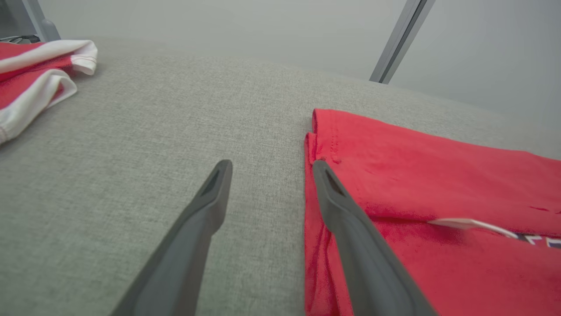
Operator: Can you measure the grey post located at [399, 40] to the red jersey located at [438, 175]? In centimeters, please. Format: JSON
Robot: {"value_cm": 50.8}
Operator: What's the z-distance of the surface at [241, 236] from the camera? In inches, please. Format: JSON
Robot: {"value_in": 4.6}
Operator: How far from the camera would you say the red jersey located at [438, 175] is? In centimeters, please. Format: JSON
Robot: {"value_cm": 16.3}
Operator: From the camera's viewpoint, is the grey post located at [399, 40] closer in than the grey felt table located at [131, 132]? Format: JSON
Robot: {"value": false}
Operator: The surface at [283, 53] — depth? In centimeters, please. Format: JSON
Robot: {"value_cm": 58.7}
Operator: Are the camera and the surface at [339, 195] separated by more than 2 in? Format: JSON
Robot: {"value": true}
